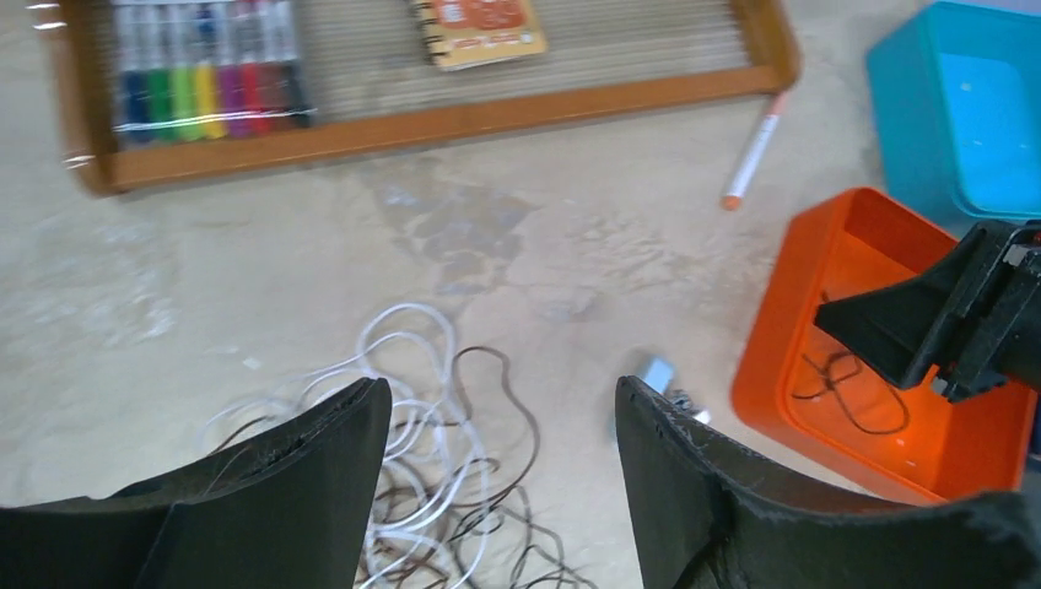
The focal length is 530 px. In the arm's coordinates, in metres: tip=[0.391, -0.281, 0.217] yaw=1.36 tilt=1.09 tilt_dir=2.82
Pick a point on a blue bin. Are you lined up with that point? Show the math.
Blue bin: pixel (942, 172)
Spot straight below the gripper: (451, 412)
Gap right in the image ~ 0.366 m
Gap up in the image ~ 0.183 m
Image right, in the arm's axes = (cos(yaw), sin(yaw)) = (cos(1.36), sin(1.36)) = (0.209, 0.978)
Image up, in the arm's axes = (-sin(yaw), cos(yaw)) = (-0.978, 0.209)
Move = gap right * image right + gap up * image up = 0.366 * (0.209, 0.978) + 0.183 * (-0.978, 0.209) = (-0.102, 0.396) m
New position = tip + move = (0.391, -0.281) + (-0.102, 0.396) = (0.289, 0.115) m
Length of the move = sqrt((-0.102)**2 + 0.396**2) = 0.409 m
Lined up (within 0.02 m)? 0.409 >= 0.02, so no
